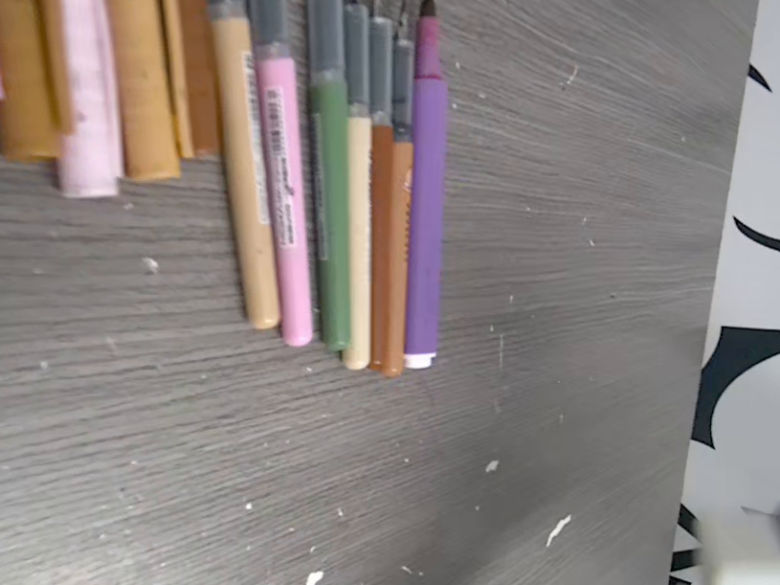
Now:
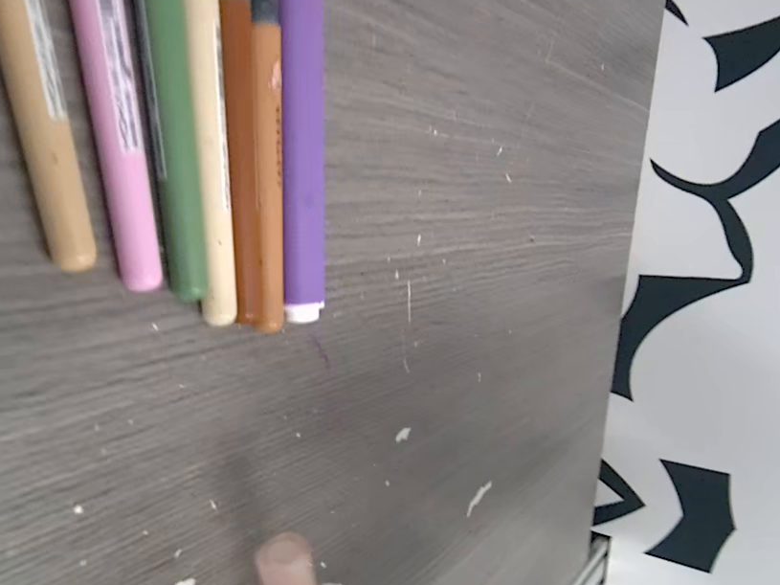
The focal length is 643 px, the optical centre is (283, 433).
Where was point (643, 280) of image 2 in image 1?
[725, 331]
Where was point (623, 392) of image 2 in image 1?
[704, 439]
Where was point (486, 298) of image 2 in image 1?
[570, 348]
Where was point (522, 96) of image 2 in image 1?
[606, 172]
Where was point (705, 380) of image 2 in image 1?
out of view
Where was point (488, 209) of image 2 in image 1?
[573, 270]
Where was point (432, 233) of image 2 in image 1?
[523, 292]
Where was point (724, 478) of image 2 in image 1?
out of view
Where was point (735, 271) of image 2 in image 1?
out of view
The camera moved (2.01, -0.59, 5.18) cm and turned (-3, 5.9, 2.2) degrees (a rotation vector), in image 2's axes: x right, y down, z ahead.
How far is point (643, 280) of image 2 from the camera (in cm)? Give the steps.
In image 1: (725, 331)
Lens distortion: small, but non-square pixels can throw off triangulation
Estimated depth ~ 61.5 cm
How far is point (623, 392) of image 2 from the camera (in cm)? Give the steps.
In image 1: (704, 439)
Lens distortion: small
Without the rotation = (704, 439) rotated by (3, -5.9, -2.2) degrees = (615, 392)
Disparity in x = 615 - 623 = -8 px, too small to triangulate
Estimated depth ~ 64.6 cm
